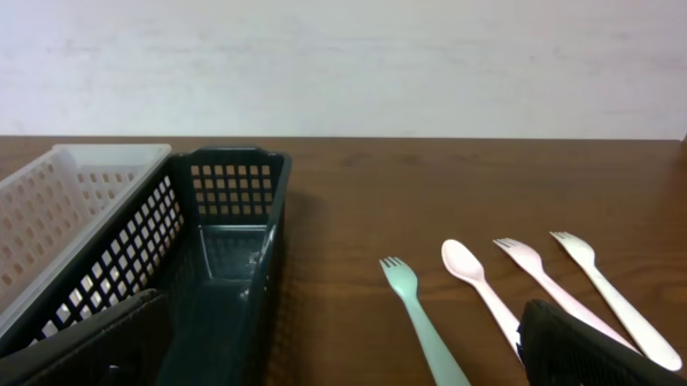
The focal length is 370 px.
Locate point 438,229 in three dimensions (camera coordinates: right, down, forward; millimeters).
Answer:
(103, 39, 406)

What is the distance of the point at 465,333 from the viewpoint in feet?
0.96

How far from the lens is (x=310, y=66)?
21.26 inches

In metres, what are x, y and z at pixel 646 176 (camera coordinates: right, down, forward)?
(0.409, -0.023, 0.500)

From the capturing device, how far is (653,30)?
517mm

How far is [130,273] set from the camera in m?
0.30

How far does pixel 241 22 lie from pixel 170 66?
0.13 meters

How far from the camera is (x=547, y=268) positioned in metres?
0.35

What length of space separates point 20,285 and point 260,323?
23.1cm

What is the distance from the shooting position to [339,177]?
500mm

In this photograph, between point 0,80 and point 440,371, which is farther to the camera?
point 0,80

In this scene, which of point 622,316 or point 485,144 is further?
point 485,144

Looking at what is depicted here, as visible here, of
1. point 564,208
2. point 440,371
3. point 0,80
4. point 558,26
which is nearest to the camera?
point 440,371

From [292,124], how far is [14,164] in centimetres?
40.2

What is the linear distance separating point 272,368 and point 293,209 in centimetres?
19.9

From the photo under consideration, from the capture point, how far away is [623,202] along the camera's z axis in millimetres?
447

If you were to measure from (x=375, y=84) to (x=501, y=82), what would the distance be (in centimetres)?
18.9

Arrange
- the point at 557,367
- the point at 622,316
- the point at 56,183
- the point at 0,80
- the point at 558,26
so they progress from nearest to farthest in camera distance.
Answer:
the point at 557,367 → the point at 622,316 → the point at 56,183 → the point at 558,26 → the point at 0,80

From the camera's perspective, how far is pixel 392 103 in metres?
0.57

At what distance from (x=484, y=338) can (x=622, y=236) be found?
0.738ft

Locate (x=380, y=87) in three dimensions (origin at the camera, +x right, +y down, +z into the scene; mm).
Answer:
(56, -158, 557)

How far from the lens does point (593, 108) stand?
57.5cm
